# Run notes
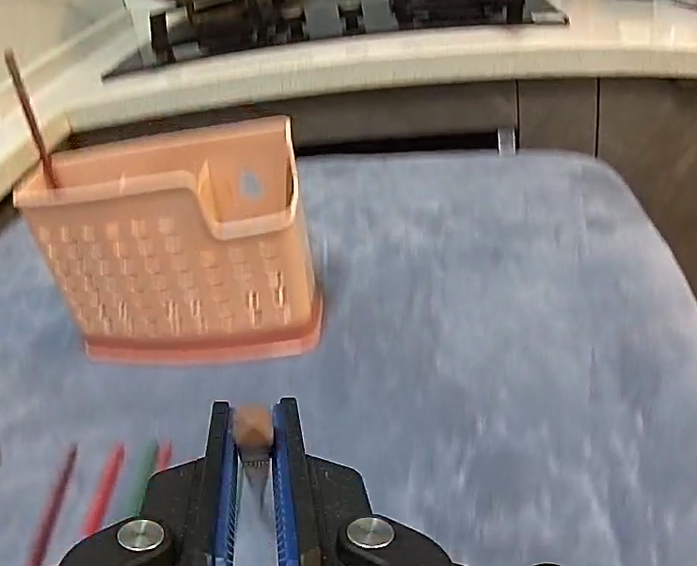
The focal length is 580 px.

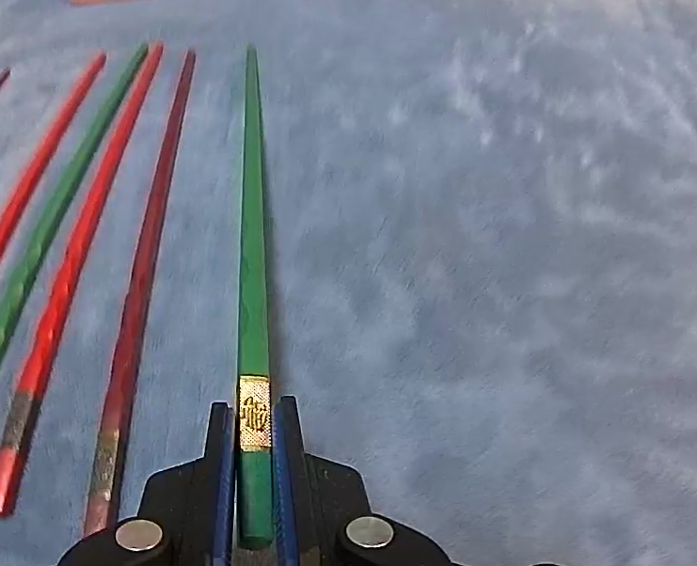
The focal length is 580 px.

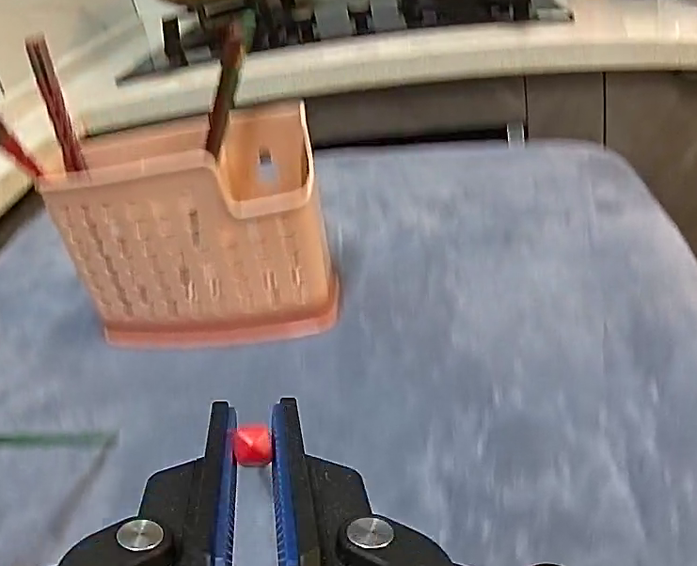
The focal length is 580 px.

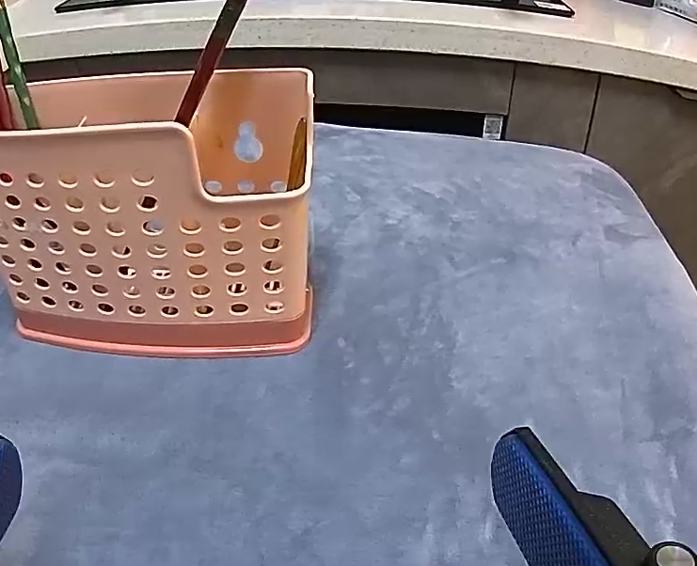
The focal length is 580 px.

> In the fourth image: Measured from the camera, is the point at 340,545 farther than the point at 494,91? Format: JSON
{"answer": false}
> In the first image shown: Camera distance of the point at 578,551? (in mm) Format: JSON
{"answer_mm": 268}
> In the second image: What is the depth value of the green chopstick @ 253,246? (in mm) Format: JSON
{"answer_mm": 175}
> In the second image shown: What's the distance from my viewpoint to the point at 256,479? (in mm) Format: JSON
{"answer_mm": 110}
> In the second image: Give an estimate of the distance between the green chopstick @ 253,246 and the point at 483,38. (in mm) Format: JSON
{"answer_mm": 175}
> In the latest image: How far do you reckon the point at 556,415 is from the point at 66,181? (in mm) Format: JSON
{"answer_mm": 284}
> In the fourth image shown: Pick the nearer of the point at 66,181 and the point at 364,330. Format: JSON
{"answer": "point at 66,181"}
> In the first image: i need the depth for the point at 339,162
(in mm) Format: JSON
{"answer_mm": 636}
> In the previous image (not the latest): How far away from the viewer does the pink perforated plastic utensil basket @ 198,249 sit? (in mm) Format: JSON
{"answer_mm": 374}
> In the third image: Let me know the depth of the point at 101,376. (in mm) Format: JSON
{"answer_mm": 403}
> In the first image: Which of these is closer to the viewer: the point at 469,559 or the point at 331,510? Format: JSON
{"answer": "point at 331,510"}
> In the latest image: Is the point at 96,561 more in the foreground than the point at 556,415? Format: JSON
{"answer": true}
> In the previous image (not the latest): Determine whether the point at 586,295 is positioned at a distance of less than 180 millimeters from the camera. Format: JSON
{"answer": false}
